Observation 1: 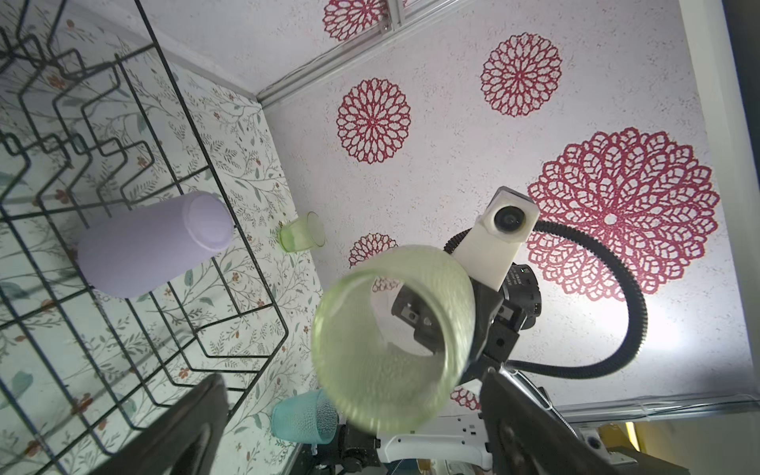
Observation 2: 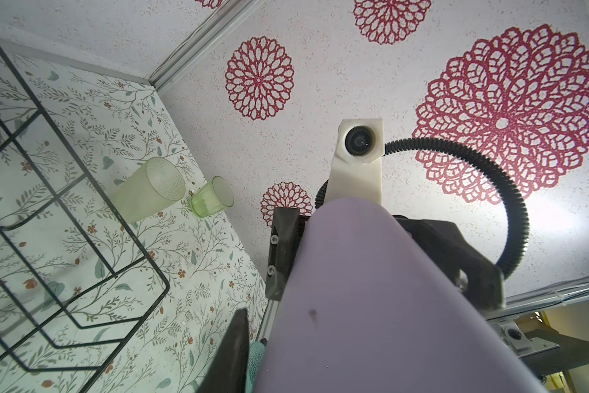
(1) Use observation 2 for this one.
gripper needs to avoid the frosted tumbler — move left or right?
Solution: right
